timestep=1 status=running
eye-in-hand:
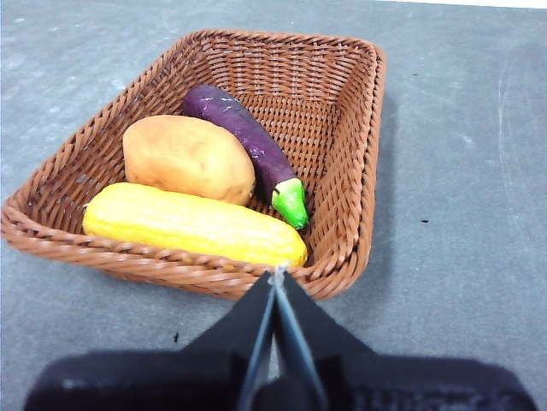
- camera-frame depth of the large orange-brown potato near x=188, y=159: 9.0 inches
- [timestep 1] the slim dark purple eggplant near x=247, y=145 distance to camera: 10.5 inches
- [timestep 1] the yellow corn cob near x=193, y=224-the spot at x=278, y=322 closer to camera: the spot at x=278, y=322
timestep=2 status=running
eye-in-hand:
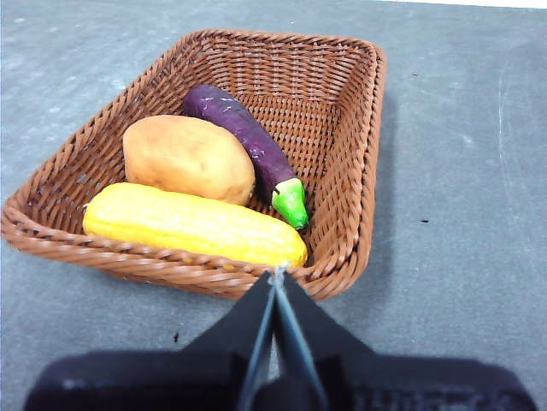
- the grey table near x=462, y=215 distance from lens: 11.2 inches
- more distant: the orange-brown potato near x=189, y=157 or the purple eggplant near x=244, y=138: the purple eggplant
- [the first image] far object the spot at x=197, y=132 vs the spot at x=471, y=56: the spot at x=471, y=56
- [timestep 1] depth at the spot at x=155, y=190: 9.0 inches
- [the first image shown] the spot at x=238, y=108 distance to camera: 11.6 inches
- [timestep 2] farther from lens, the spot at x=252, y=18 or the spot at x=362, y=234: the spot at x=252, y=18
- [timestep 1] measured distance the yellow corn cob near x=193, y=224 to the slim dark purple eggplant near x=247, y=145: 3.2 inches
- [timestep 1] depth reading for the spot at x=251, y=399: 3.3 inches
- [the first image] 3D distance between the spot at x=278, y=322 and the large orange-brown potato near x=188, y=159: 5.6 inches
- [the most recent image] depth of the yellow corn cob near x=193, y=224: 8.3 inches
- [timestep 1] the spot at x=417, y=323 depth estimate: 8.8 inches
